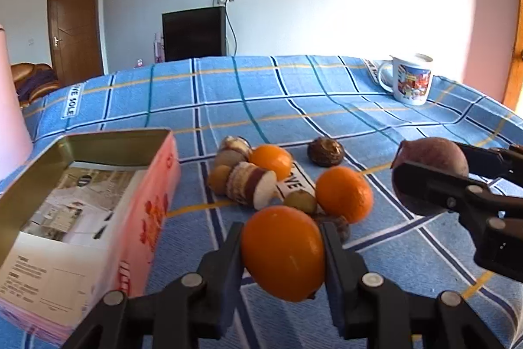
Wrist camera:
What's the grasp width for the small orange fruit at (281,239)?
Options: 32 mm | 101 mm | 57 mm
32 mm
